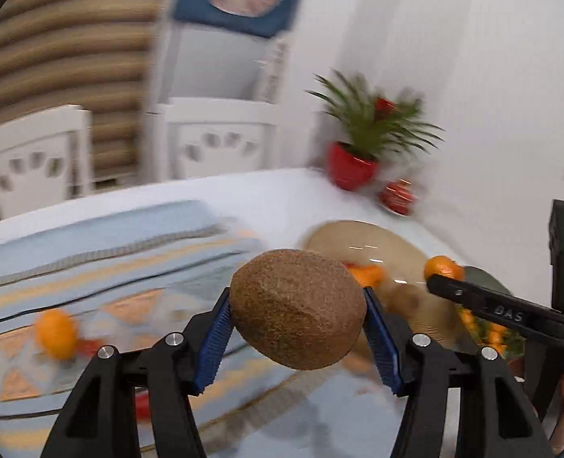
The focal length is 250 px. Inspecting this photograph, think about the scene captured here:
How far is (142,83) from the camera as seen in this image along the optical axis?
106.4 centimetres

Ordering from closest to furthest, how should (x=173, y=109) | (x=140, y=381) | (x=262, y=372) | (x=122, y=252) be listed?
1. (x=140, y=381)
2. (x=262, y=372)
3. (x=122, y=252)
4. (x=173, y=109)

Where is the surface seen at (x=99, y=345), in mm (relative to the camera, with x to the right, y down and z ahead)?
(-195, 121, 188)

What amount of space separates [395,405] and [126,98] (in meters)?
1.801

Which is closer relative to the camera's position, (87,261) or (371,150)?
(87,261)

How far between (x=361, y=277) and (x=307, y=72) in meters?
0.643

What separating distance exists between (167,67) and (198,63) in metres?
0.133

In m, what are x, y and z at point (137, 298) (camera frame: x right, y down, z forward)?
(-0.174, 0.082, 0.254)

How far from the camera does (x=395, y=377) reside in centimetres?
5.9

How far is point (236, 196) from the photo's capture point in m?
0.527

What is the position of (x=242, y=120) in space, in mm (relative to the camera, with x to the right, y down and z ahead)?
(-113, -303, 643)

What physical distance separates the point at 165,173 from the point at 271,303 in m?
0.578

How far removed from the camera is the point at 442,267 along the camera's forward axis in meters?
0.194

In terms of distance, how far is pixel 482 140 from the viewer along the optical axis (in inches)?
18.64

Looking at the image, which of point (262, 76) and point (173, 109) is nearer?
point (173, 109)

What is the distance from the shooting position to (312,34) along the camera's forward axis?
0.605m

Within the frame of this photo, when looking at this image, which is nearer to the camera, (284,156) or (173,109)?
(173,109)

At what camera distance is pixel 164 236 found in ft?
1.168

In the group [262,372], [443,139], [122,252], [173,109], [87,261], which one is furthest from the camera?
[443,139]

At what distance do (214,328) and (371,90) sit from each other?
2.806 feet

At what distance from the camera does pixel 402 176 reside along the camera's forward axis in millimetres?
699

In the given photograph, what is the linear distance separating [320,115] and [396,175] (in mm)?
306

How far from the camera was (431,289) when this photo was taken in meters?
0.184
